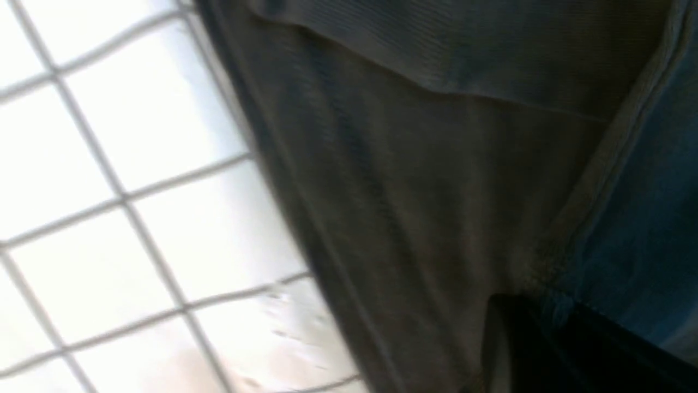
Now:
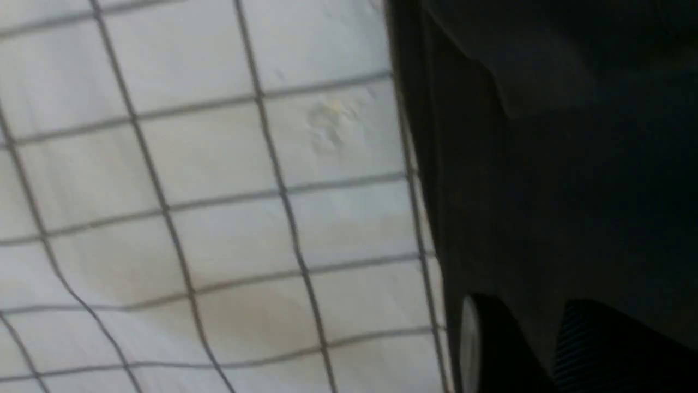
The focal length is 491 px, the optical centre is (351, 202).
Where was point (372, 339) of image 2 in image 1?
out of view
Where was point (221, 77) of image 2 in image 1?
out of view
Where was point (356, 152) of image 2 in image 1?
out of view
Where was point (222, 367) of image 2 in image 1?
out of view
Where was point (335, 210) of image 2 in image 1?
out of view
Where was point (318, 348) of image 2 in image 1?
out of view
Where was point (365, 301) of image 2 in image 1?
out of view
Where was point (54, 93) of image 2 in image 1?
out of view
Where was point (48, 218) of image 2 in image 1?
out of view
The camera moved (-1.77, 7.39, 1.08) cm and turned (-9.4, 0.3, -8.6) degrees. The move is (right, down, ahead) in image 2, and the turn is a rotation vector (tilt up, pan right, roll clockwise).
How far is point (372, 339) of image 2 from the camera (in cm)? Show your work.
Same point in image 1: out of view, so can't triangulate
Depth by eye ≈ 21.0 cm
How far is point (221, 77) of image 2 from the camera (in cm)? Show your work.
Same point in image 1: out of view, so can't triangulate
Depth by eye ≈ 16.5 cm
